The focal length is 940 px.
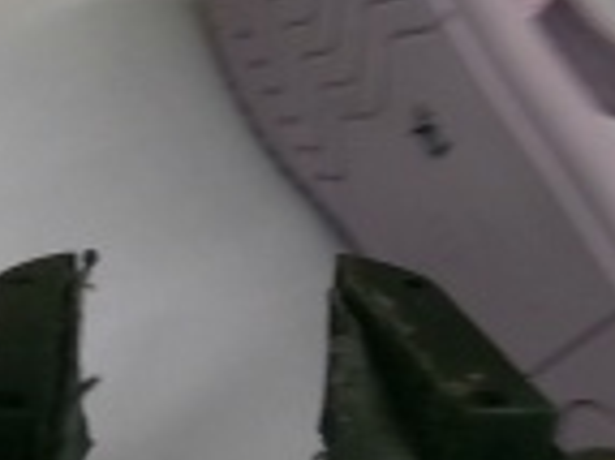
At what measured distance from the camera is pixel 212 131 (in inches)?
8.12

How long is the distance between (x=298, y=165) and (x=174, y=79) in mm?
41

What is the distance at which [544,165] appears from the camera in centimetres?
13.7

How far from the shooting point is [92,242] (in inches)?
7.09

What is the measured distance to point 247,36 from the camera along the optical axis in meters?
0.196

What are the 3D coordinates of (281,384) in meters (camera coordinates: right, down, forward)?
(-0.005, 0.028, 0.171)

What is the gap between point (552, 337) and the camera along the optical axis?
141mm

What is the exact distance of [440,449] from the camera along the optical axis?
80 mm

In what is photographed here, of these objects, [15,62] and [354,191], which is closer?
[354,191]

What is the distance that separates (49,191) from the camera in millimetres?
185

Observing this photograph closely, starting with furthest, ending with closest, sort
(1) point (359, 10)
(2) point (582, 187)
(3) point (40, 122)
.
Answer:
(3) point (40, 122) > (1) point (359, 10) > (2) point (582, 187)

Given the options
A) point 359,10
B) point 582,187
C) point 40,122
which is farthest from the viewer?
point 40,122

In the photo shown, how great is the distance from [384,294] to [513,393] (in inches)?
0.87

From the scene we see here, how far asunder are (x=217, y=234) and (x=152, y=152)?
0.081ft

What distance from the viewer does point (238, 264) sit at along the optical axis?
18.5 cm

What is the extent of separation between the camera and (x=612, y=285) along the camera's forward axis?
13.0 centimetres

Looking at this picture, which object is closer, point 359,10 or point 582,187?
point 582,187

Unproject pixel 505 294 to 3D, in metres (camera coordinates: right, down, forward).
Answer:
(0.028, 0.010, 0.146)

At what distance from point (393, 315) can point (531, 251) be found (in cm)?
5.2

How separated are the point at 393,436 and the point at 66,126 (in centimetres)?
13.1

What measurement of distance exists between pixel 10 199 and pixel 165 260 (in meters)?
0.034

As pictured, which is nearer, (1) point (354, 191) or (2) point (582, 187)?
(2) point (582, 187)

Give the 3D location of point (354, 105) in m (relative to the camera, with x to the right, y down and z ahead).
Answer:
(0.007, -0.022, 0.170)
